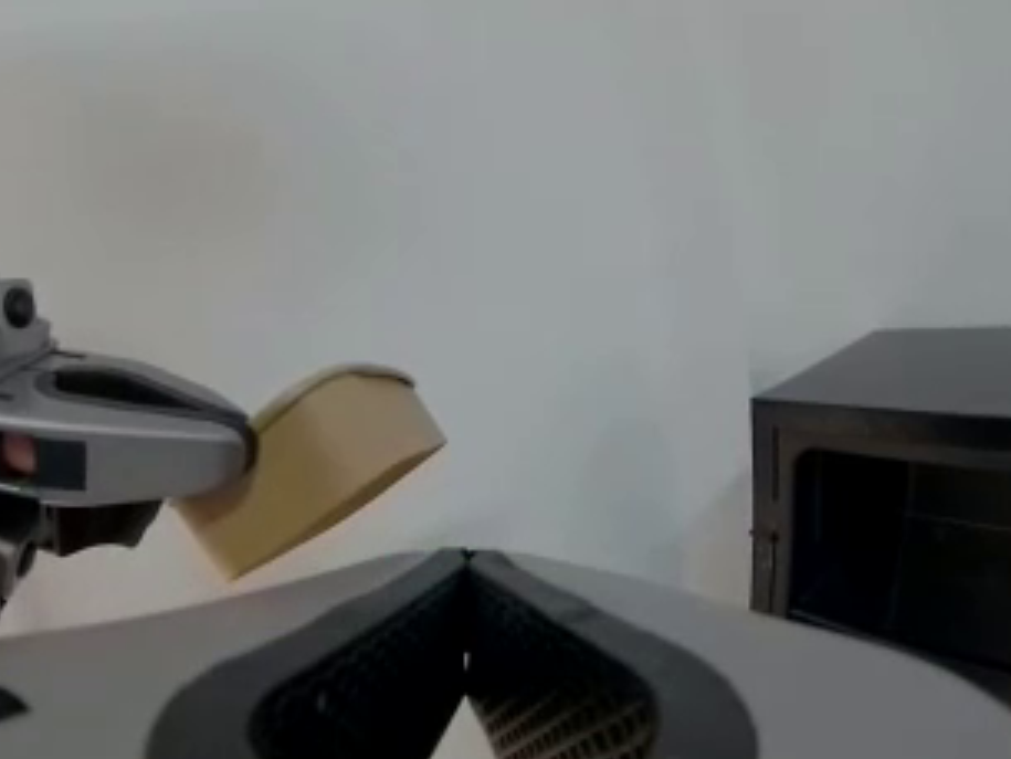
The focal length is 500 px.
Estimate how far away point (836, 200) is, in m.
0.56
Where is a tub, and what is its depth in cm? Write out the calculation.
Position in the image: (319, 462)
Edge pixels: (266, 404), (342, 518)
Size in the image = sqrt((342 - 266)^2 + (518 - 404)^2) = 137 px
True size ≈ 5.4 cm
Distance from the camera = focal length * true size / size in the image = 500 * 5.4 / 137 = 19.7 cm
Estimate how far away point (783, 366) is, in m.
0.65
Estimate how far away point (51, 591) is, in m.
0.38
